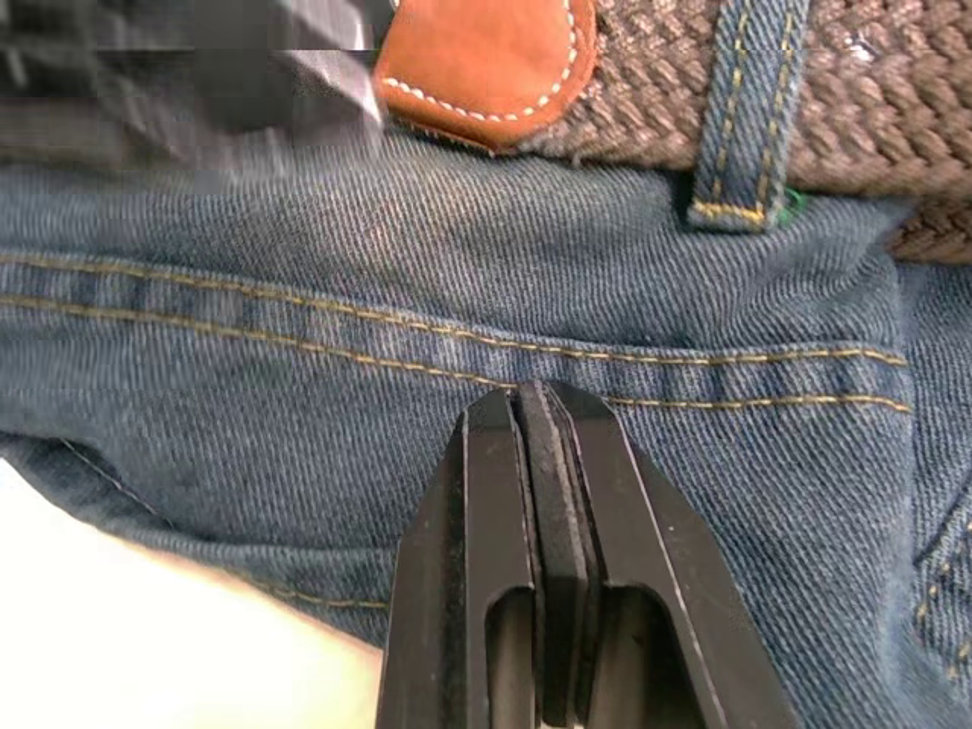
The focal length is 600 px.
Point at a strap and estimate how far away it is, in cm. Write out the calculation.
Location: (740, 173)
Opposite edges: (707, 107), (792, 119)
Size in pixels = √((792 − 707)² + (119 − 107)²) = 86 px
Real size ≈ 1.4 cm
Distance = focal length × real size / size in pixels = 600 × 1.4 / 86 = 9.8 cm
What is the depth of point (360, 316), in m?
0.10
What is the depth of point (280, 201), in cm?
10.0
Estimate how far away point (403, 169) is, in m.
0.11
